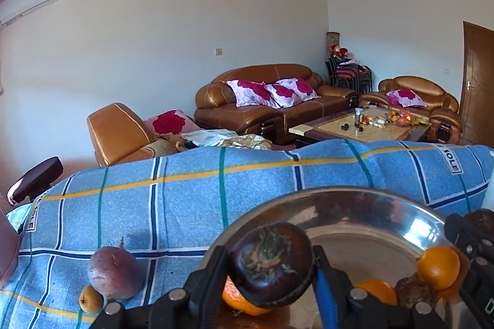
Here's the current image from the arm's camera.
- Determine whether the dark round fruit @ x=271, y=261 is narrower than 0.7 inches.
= no
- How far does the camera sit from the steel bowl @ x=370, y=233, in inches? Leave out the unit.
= 8.1
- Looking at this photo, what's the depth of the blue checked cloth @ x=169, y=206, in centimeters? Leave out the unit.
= 21.8
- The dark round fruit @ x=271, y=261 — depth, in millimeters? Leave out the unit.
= 97
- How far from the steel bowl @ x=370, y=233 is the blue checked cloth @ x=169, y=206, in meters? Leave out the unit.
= 0.208
